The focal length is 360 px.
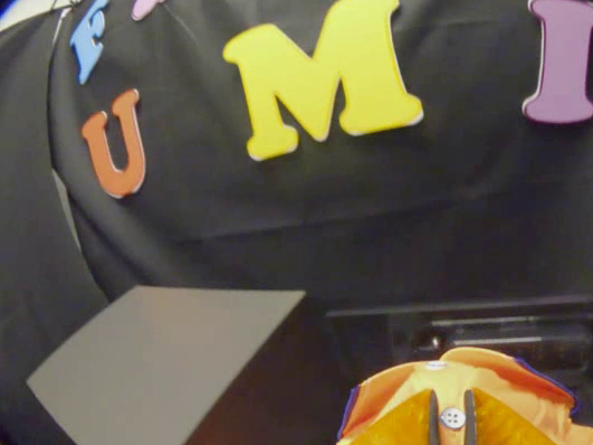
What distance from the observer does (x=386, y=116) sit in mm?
595

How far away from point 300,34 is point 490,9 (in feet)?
1.10

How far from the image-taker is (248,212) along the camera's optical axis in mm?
803

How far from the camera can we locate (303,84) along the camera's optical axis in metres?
0.62

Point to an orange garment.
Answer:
(503,379)

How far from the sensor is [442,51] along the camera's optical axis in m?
0.51

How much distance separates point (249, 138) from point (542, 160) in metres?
0.57

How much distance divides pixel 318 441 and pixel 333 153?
541mm

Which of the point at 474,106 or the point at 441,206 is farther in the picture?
the point at 441,206

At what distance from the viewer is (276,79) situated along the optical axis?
641mm

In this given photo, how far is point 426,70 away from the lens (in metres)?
0.53

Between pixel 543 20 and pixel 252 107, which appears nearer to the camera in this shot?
pixel 543 20

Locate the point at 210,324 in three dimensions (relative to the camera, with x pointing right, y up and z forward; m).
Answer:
(-0.105, -0.122, 0.382)

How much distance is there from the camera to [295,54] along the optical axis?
0.60 meters

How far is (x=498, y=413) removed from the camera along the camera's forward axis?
95 millimetres

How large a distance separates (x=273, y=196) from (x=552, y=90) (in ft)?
1.91

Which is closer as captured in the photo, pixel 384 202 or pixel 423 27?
pixel 423 27

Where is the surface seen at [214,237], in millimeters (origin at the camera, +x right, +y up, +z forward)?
(-206, -37, 872)
